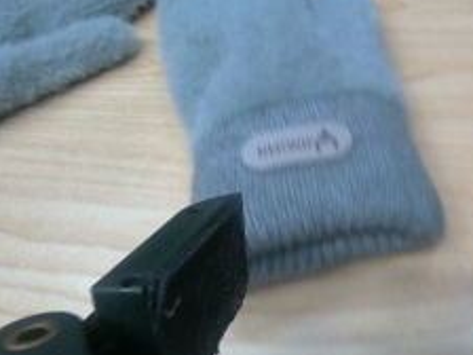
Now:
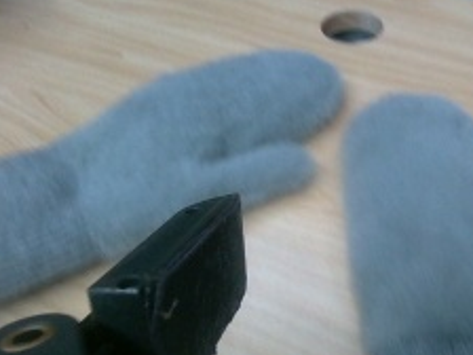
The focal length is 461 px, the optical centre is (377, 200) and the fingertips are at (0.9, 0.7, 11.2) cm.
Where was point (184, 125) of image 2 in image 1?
out of view
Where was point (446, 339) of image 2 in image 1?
[257, 109]
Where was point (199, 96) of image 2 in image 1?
out of view
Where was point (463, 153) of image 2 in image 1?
out of view
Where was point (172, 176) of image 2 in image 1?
out of view
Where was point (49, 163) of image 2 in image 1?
out of view
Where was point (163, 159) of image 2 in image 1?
out of view
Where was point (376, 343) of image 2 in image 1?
[197, 140]
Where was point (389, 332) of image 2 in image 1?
[208, 126]
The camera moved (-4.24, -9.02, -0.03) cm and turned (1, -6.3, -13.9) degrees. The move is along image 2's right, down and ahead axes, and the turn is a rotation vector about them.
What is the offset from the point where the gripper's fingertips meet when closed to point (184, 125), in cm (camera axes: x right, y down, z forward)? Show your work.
Same point in image 1: out of view, so can't triangulate
Depth ~ 24.6 cm
Right of the camera = (x - centre x) * depth / focal length = (184 - 377) * 24.6 / 461 = -10.3 cm
Down from the camera = (y - centre y) * depth / focal length = (125 - 200) * 24.6 / 461 = -4.0 cm
Offset = (right, down, depth) - fingertips = (-10.3, -4.0, 24.6) - (0.9, 0.7, 11.2) = (-11.2, -4.7, 13.4) cm
Between the fingers? no
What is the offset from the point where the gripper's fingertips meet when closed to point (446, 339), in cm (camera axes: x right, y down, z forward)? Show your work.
Same point in image 1: (257, 109)
Lens distortion: small
Without the rotation = (257, 109) rotated by (-1, 6.3, 13.9) degrees = (333, 99)
Disparity in y = 99 - 339 = -240 px
Pixels from centre = 99 - 200 = -101 px
Depth = (focal length * move down - pixels from centre * move ahead) / disparity = (461 * (-9.02) - (-101) * (-0.03)) / (-240) = (-4158.22 - 3.03) / (-240) = -4161.25 / (-240) = 17.3 cm
Right of the camera = (x - centre x) * depth / focal length = (446 - 377) * 17.3 / 461 = 2.6 cm
Down from the camera = (y - centre y) * depth / focal length = (339 - 200) * 17.3 / 461 = 5.2 cm
Offset = (right, down, depth) - fingertips = (2.6, 5.2, 17.3) - (0.9, 0.7, 11.2) = (1.7, 4.5, 6.1) cm
Between the fingers? no
